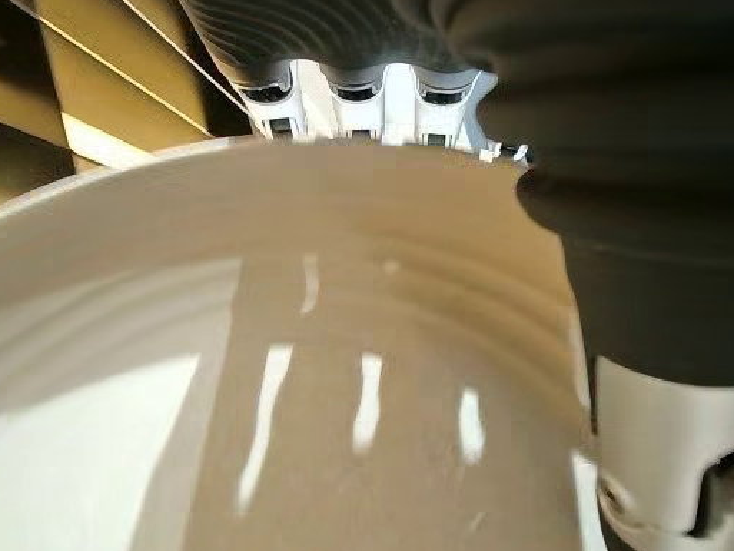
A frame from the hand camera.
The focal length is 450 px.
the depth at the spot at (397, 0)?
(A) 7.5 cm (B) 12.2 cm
A
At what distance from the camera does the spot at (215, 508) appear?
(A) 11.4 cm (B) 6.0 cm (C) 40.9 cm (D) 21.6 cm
A
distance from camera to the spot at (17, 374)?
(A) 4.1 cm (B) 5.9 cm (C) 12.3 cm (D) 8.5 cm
C
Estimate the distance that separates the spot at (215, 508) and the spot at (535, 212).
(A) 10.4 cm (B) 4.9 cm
A
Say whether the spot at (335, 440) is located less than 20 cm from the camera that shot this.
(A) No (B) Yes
B
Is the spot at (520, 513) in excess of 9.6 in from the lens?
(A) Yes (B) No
B
